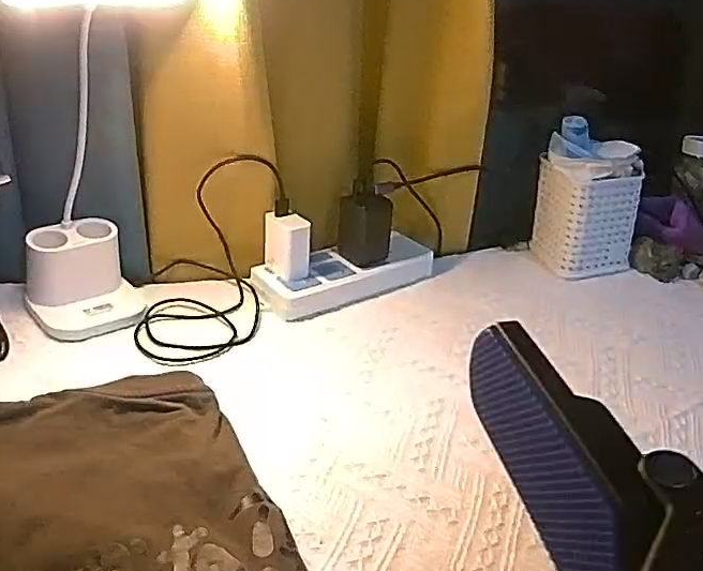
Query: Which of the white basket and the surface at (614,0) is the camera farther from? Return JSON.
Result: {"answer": "surface at (614,0)"}
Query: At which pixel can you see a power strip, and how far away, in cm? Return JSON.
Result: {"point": [345, 274], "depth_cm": 66.1}
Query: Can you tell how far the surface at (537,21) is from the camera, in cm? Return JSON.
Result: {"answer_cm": 74.4}
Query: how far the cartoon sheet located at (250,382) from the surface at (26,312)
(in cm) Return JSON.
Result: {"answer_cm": null}
